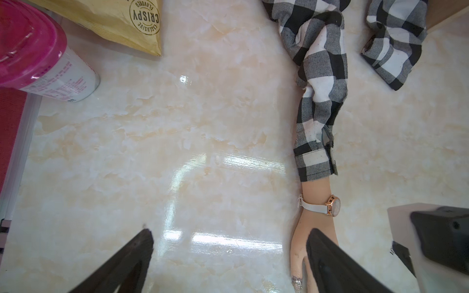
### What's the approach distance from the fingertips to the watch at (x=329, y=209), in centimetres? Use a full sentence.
Along where the gripper points, the separation between its tips and the watch at (x=329, y=209) is 12.0 centimetres.

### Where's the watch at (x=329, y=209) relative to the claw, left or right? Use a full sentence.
Aligning the TCP with the watch at (x=329, y=209) requires a shift to the right.

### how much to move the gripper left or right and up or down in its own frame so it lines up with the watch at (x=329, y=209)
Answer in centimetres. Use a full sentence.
The in-plane displacement from the gripper axis to the watch at (x=329, y=209) amounts to 14.9 centimetres right and 10.8 centimetres down.

